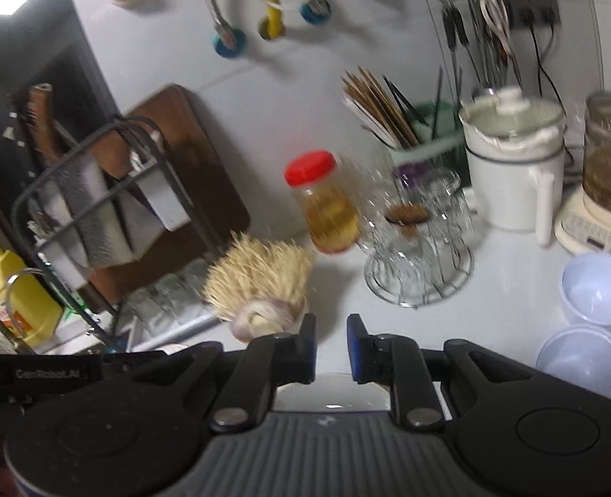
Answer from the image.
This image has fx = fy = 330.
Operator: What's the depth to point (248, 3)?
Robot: About 434 mm
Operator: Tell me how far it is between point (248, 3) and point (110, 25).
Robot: About 251 mm
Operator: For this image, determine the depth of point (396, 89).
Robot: About 517 mm
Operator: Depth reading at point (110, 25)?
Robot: About 397 mm
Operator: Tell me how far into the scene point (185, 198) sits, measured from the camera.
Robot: About 445 mm
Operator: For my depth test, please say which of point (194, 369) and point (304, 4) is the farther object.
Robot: Point (304, 4)
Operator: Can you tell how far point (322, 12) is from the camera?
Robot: About 448 mm
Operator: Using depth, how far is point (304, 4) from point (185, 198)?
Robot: About 372 mm
